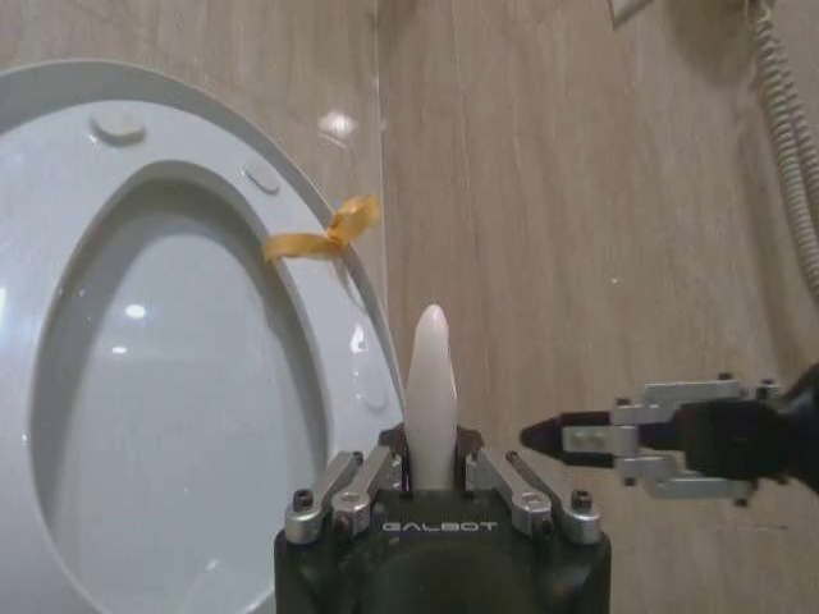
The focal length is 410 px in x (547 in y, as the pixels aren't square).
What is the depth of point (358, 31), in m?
1.071
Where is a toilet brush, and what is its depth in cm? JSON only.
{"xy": [430, 390], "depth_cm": 17.5}
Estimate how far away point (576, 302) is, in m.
0.597
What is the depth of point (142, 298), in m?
0.360
